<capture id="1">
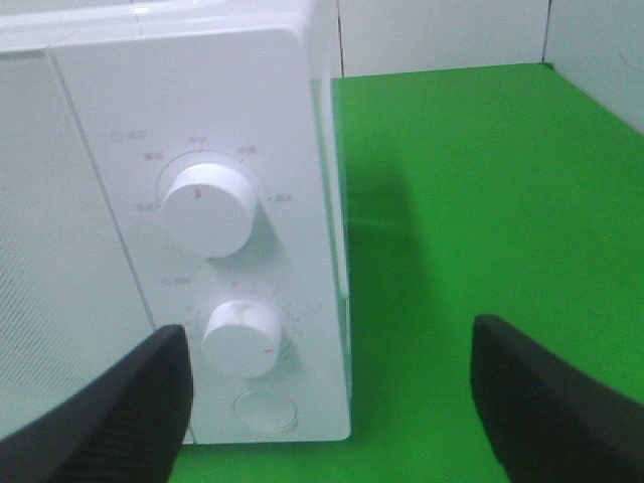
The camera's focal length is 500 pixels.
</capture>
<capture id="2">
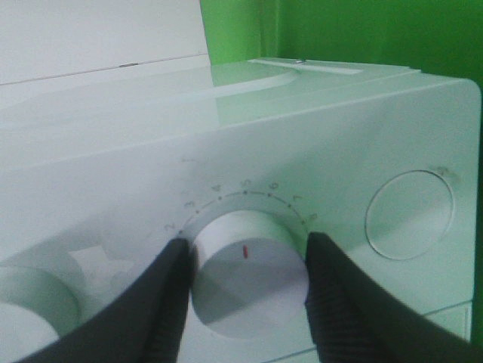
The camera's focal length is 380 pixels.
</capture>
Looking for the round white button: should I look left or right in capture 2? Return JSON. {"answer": "right"}
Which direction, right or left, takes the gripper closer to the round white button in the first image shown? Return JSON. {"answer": "left"}
